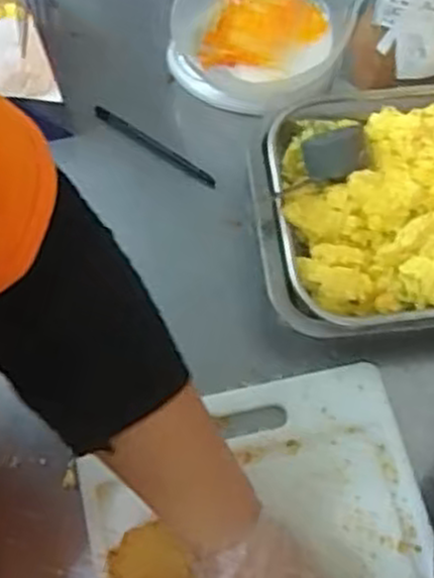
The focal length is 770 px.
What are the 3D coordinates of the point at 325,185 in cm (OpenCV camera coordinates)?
(8.6, -8.3, 61.8)

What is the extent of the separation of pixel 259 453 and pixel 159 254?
191mm

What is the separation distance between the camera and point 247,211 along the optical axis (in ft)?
2.208

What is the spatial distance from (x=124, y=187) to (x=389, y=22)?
0.260 m

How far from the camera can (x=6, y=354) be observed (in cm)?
46.0

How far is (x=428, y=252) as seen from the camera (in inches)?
23.57

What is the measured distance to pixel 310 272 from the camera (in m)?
0.603

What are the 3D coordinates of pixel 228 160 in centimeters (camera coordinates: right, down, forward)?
(0.9, -11.4, 68.7)

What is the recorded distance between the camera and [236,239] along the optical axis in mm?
666

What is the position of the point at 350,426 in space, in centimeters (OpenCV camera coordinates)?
(10.1, 10.5, 58.6)

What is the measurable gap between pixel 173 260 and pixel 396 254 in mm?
184

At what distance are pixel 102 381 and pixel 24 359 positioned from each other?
0.162 feet

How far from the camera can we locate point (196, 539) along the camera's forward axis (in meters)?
0.469

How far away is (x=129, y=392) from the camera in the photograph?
1.505ft

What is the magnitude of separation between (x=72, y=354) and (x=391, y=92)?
37.2 centimetres

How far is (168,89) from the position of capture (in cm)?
71.2

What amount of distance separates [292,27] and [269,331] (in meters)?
0.276

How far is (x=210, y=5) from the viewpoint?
2.322 ft
